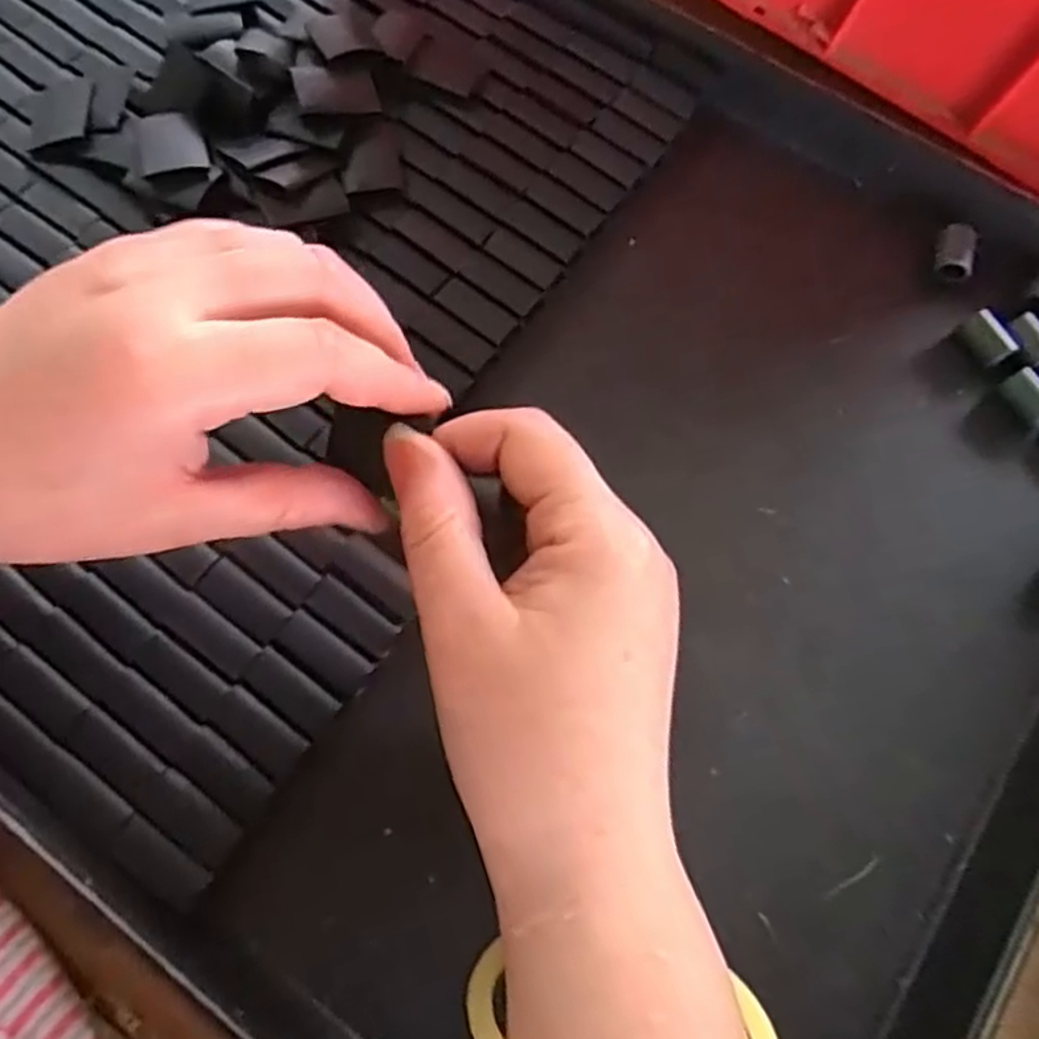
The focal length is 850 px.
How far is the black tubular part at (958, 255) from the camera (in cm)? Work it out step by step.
Edges: (955, 223), (955, 281)
True size: about 2.3 cm
Size in pixels = 281 - 223 = 58 px
Distance = focal length * true size / size in pixels = 850 * 2.3 / 58 = 33.7 cm
